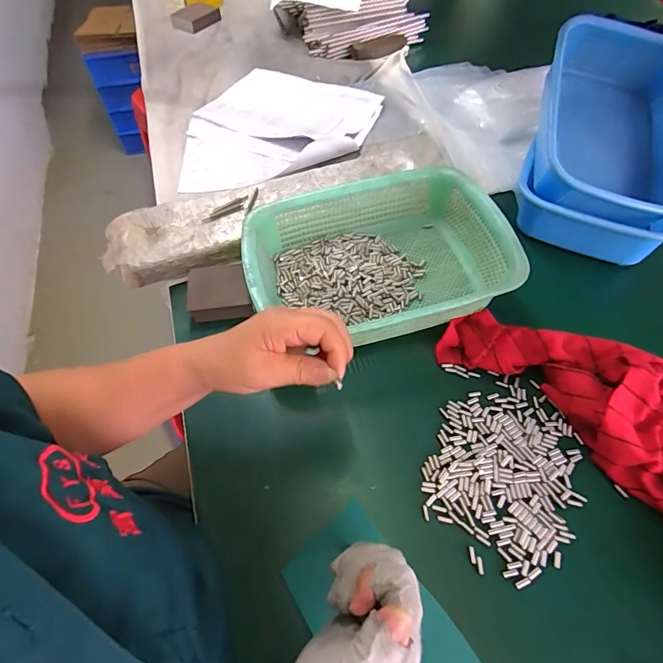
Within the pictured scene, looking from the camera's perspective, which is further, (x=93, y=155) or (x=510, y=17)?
(x=93, y=155)

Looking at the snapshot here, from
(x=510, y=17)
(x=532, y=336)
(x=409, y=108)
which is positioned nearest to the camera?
(x=532, y=336)

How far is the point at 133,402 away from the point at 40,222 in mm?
1654

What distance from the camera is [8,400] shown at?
0.890 feet

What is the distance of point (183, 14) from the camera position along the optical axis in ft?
3.171

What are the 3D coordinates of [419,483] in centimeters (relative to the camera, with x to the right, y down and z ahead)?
(8.5, 14.7, 40.0)

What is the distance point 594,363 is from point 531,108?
492mm

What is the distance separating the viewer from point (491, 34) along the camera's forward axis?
1.439m

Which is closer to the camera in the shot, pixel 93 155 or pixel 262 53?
pixel 262 53

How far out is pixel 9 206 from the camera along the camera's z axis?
146.0 centimetres

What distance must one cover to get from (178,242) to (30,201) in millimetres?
1437

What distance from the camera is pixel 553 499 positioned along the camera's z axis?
390 mm

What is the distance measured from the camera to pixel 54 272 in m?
1.579

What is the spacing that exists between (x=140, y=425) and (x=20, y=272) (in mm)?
1496

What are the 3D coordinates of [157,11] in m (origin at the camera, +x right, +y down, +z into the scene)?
(-0.422, -0.777, 1.008)

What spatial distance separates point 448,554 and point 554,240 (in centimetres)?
43.0

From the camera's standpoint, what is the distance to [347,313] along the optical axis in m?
0.488

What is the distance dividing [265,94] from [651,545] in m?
0.863

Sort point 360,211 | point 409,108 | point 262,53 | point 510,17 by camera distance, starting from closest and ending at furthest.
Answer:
point 360,211 < point 409,108 < point 262,53 < point 510,17

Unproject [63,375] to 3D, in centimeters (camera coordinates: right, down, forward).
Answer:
(-23.5, 3.8, 36.4)

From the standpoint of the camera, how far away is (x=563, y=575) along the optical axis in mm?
353

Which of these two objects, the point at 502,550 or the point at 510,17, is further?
the point at 510,17

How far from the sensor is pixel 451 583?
1.174 ft
